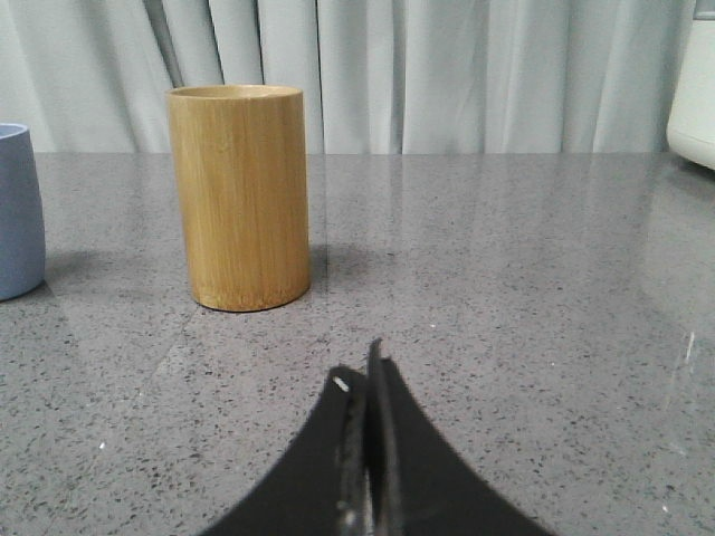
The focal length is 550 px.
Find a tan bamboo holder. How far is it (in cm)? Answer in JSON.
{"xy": [237, 134], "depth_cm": 30.4}
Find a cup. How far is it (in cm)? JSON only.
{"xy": [20, 203], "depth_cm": 35.1}
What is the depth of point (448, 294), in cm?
36.4
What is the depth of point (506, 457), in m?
0.23
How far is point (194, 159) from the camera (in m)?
0.31
